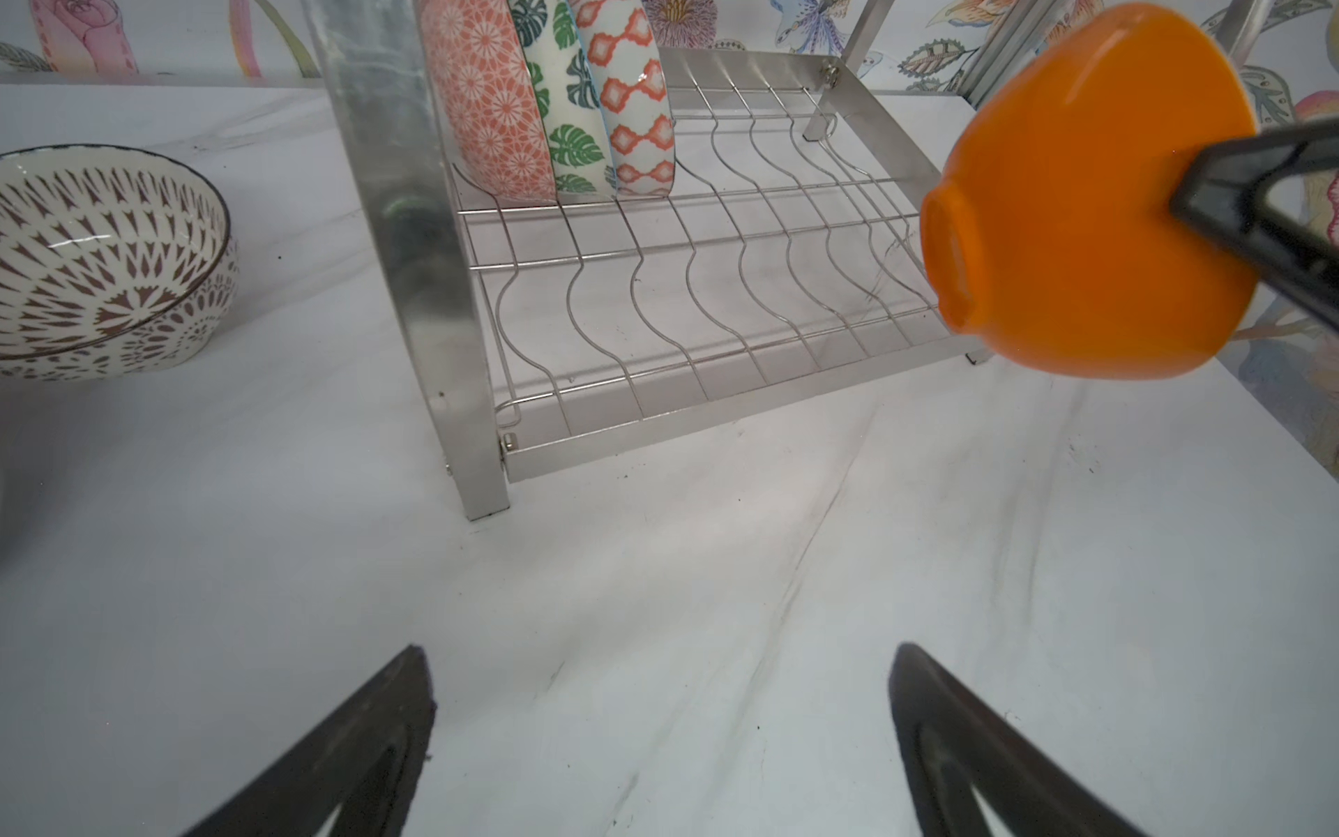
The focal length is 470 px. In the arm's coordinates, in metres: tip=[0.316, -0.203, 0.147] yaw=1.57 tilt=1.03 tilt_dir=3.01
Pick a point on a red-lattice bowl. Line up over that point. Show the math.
Red-lattice bowl: pixel (118, 248)
Where the gripper would land: (590, 700)
Error right in the image ≈ -0.251 m
Error up in the image ≈ 0.182 m
Image right, in the arm's axes = (cos(yaw), sin(yaw)) = (cos(1.57), sin(1.57)) = (0.001, 1.000)
Image up, in the arm's axes = (-sin(yaw), cos(yaw)) = (-1.000, 0.001)
Move = error right * image right + error up * image up = -0.251 * (0.001, 1.000) + 0.182 * (-1.000, 0.001) = (-0.182, -0.251) m
New position = tip + move = (0.316, -0.203) + (-0.182, -0.251) = (0.134, -0.454) m
Length of the move = sqrt((-0.182)^2 + (-0.251)^2) = 0.310 m
Already lined up (within 0.02 m)? 0.310 >= 0.02, so no
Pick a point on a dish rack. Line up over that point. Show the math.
Dish rack: pixel (607, 326)
Where the gripper would land: (590, 700)
Error right in the image ≈ -0.005 m, after correcting for the viewing angle (in raw pixels, the point is right of the landing spot)
Error up in the image ≈ 0.199 m
Image right, in the arm's axes = (cos(yaw), sin(yaw)) = (cos(1.57), sin(1.57)) = (0.001, 1.000)
Image up, in the arm's axes = (-sin(yaw), cos(yaw)) = (-1.000, 0.001)
Move = error right * image right + error up * image up = -0.005 * (0.001, 1.000) + 0.199 * (-1.000, 0.001) = (-0.199, -0.005) m
New position = tip + move = (0.316, -0.203) + (-0.199, -0.005) = (0.117, -0.208) m
Length of the move = sqrt((-0.199)^2 + (-0.005)^2) = 0.199 m
Already lined up (within 0.02 m)? 0.199 >= 0.02, so no
